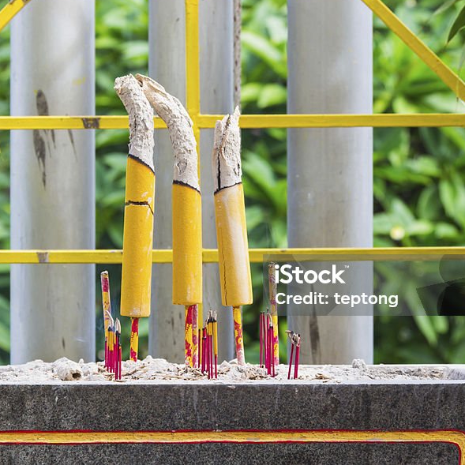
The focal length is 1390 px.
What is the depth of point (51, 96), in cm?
234.2
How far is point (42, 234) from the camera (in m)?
2.318
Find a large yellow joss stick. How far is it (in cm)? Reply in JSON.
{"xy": [182, 208], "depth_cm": 181.1}
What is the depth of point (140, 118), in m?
1.826
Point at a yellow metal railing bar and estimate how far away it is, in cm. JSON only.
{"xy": [163, 256], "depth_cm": 211.8}
